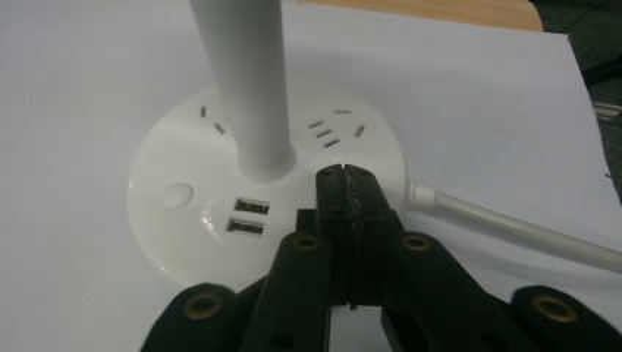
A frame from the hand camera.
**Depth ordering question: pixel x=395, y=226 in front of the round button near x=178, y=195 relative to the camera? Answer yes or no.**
yes

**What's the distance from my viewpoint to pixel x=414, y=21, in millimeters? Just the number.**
248

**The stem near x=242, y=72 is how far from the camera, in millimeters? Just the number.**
88

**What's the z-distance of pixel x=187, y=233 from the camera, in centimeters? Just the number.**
11.7

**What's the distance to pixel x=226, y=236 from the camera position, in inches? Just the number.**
4.6

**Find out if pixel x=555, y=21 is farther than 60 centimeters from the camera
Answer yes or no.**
yes

